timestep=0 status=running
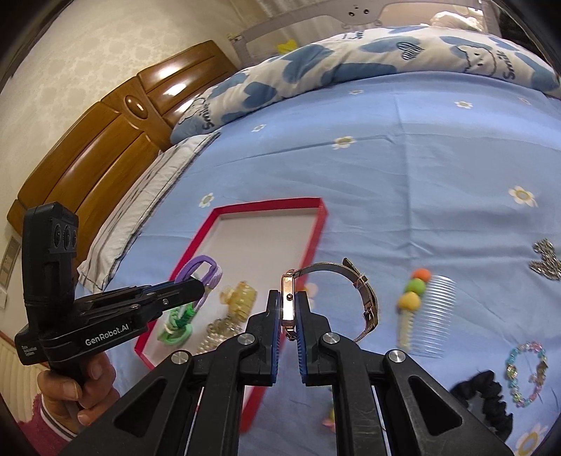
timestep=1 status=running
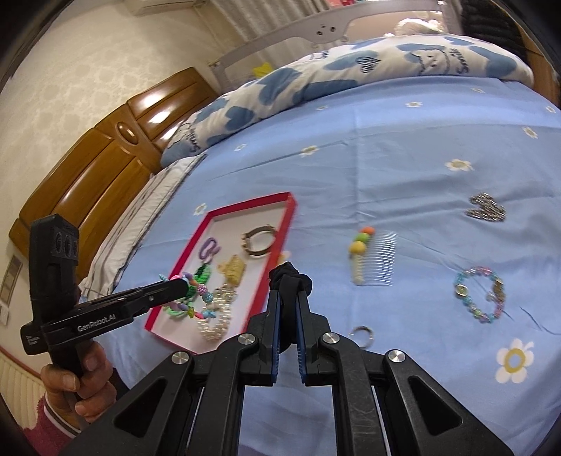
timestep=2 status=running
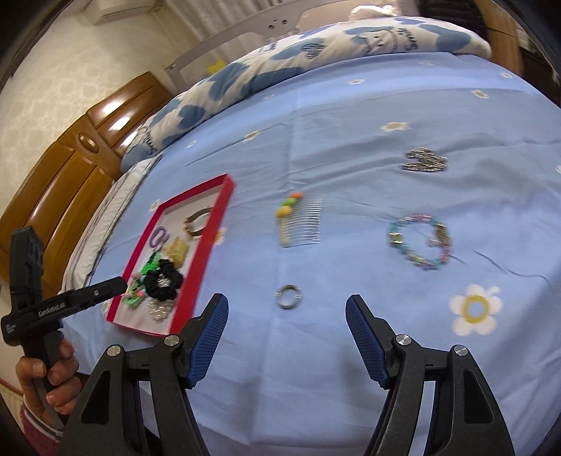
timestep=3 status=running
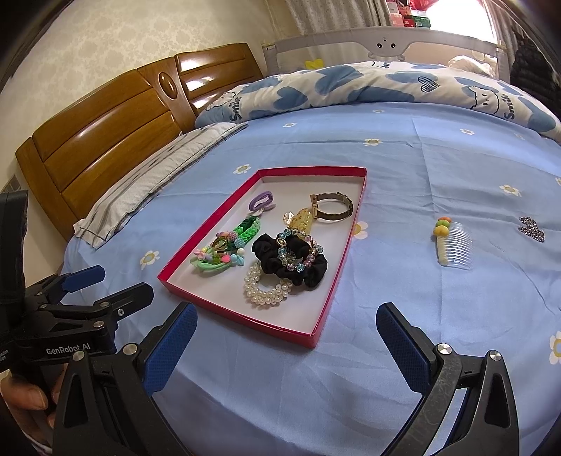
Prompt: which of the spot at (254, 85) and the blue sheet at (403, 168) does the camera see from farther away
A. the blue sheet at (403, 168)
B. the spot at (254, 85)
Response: B.

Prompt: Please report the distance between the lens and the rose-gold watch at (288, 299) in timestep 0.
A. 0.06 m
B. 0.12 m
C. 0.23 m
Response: B.

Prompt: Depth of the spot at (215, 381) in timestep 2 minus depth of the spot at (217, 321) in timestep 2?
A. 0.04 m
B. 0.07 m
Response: B.

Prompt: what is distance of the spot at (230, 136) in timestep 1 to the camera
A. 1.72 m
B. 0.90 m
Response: B.

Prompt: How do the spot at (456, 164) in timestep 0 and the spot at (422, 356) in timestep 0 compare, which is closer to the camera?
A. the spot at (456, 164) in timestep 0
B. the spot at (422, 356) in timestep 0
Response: B.

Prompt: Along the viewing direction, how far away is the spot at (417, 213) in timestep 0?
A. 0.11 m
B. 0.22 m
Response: B.

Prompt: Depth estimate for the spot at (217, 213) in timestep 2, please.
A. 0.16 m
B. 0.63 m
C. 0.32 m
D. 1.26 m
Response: C.

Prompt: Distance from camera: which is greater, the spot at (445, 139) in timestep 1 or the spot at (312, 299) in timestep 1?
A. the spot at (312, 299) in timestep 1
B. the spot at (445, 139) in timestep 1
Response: B.

